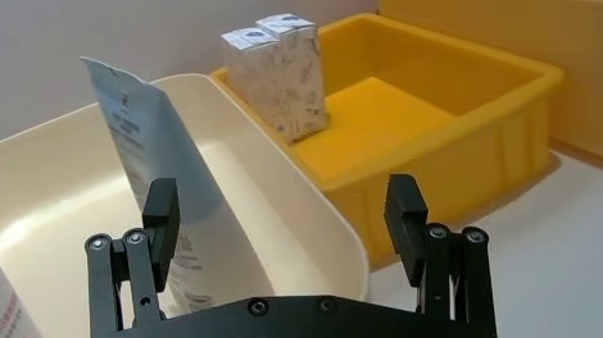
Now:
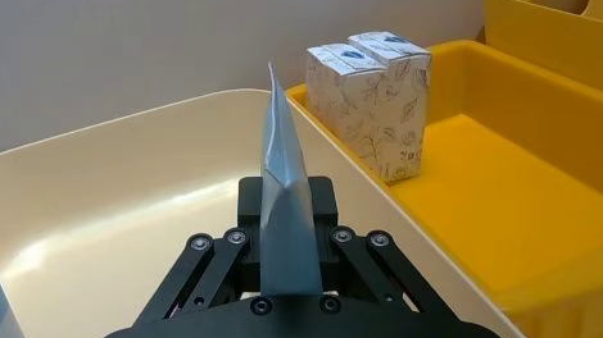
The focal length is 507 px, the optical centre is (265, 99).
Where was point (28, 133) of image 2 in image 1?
[2, 132]
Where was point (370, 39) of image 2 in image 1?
[271, 20]
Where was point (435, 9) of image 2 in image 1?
out of view
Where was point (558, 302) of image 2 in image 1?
[366, 180]
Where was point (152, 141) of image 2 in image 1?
[105, 128]
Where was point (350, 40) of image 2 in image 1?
[257, 23]
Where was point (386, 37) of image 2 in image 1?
[284, 17]
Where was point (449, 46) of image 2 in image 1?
[349, 20]
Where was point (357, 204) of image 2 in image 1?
[253, 146]
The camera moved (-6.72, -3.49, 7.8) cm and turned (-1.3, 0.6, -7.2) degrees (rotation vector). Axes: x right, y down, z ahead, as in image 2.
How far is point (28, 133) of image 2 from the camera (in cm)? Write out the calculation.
In image 1: (2, 132)
Lens distortion: small
With the camera's turn undone = (2, 132) rotated by (1.3, -0.6, 7.2) degrees = (-6, 87)
Disparity in y = 87 - 133 = -46 px
Pixels from centre = 87 - 99 = -12 px
Depth = (focal length * move down - pixels from centre * move ahead) / disparity = (507 * (-3.49) - (-12) * 7.8) / (-46) = (-1769.43 - (-93.6)) / (-46) = -1675.83 / (-46) = 36.4 cm
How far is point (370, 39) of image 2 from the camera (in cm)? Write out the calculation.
In image 1: (271, 20)
Lens distortion: small
With the camera's turn undone = (271, 20) rotated by (1.3, -0.6, 7.2) degrees = (276, 9)
Disparity in x = 276 - 370 = -94 px
Pixels from centre = 276 - 265 = 11 px
Depth = (focal length * move right - pixels from centre * move ahead) / disparity = (507 * (-6.72) - 11 * 7.8) / (-94) = (-3407.04 - 85.8) / (-94) = -3492.84 / (-94) = 37.2 cm
